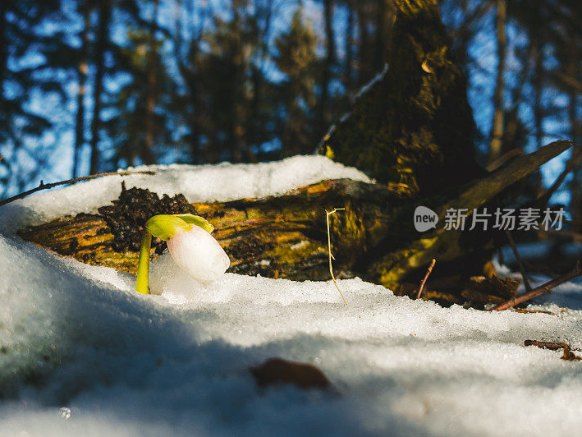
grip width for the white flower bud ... 26 millimetres
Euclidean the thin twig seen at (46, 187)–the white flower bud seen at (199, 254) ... 90 millimetres
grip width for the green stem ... 7 millimetres
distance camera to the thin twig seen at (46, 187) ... 217 millimetres
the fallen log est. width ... 72 millimetres
